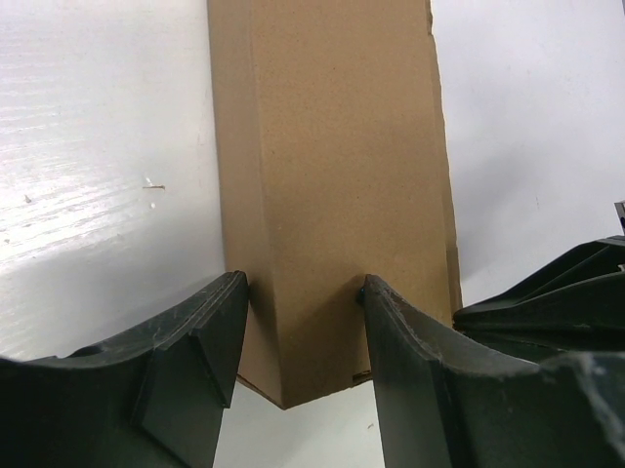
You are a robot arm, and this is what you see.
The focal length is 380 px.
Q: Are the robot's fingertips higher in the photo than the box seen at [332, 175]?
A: No.
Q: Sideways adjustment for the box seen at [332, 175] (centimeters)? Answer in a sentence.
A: Lining my fingers up with the box seen at [332, 175] takes a sideways move of 1.0 centimeters right.
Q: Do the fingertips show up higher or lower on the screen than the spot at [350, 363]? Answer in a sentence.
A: In the image, the fingertips appear higher than the spot at [350, 363].
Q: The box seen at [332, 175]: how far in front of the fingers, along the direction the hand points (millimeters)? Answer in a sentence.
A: Along the gripper's pointing direction, the box seen at [332, 175] lies ahead of the fingertips by 33 millimeters.
